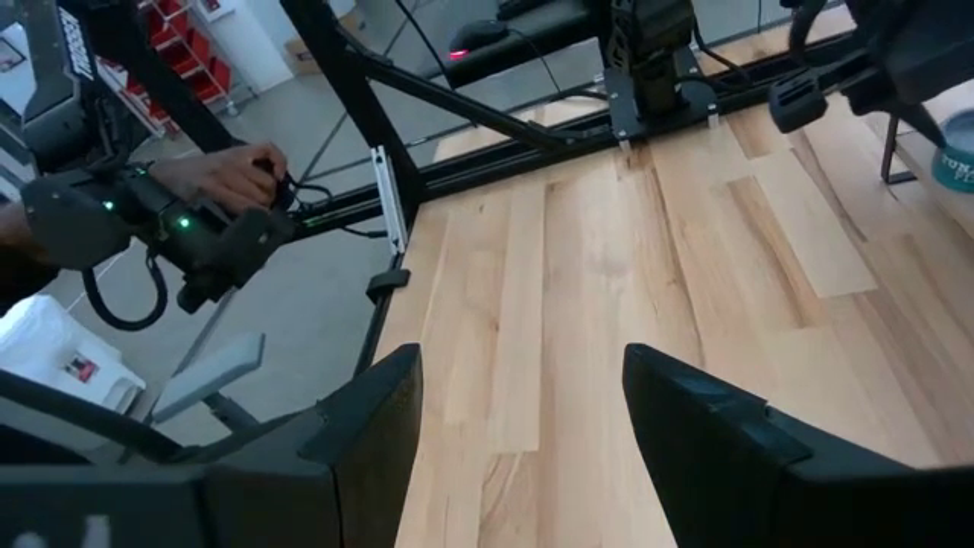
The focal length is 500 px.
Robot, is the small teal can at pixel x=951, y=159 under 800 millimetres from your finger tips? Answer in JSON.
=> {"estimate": true}
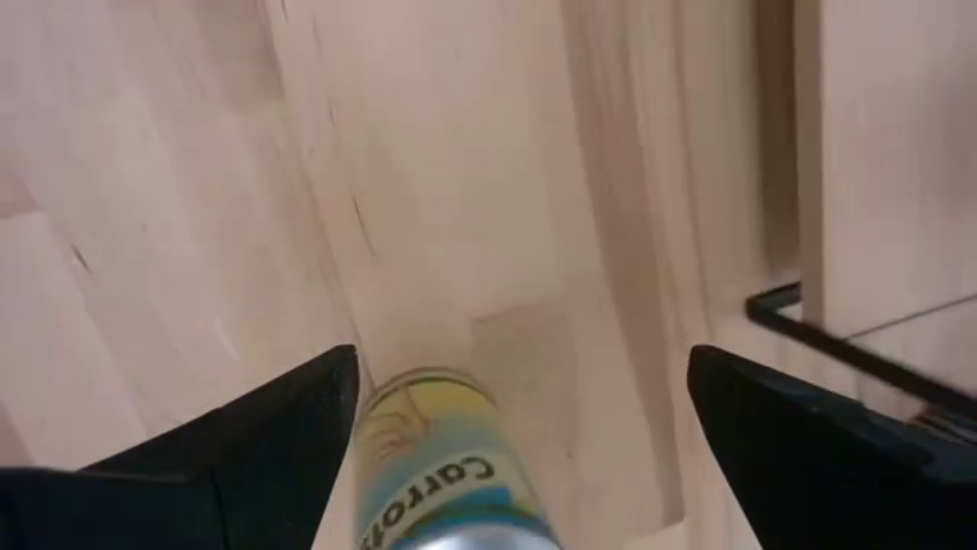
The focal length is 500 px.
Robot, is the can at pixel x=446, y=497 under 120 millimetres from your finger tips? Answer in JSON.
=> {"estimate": true}
